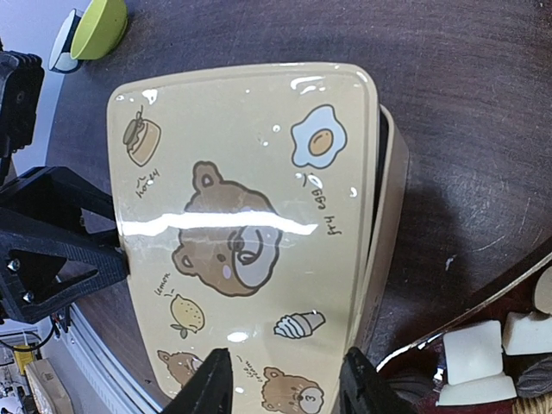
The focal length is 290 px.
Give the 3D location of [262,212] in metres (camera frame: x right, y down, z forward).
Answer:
(-0.006, 0.003, 0.105)

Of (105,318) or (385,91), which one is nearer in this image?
(385,91)

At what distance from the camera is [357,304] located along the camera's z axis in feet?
0.339

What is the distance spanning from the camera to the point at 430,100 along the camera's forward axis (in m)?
0.133

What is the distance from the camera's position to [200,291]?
0.123 metres

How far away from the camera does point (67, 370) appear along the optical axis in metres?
0.422

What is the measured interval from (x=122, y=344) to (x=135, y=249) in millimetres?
244

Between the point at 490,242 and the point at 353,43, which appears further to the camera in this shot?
the point at 353,43

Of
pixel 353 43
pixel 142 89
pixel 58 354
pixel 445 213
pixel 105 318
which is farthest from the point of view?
pixel 58 354

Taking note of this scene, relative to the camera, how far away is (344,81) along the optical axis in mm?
88

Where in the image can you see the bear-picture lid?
[242, 224]

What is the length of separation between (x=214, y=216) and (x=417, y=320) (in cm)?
11.4

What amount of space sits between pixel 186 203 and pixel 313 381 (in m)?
0.100

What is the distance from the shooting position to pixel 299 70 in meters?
0.091

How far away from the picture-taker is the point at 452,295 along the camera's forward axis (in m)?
0.125

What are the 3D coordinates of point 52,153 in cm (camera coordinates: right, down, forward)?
(-46.2, -10.5, 46.2)

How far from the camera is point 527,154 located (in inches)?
4.20

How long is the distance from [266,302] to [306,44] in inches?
6.24
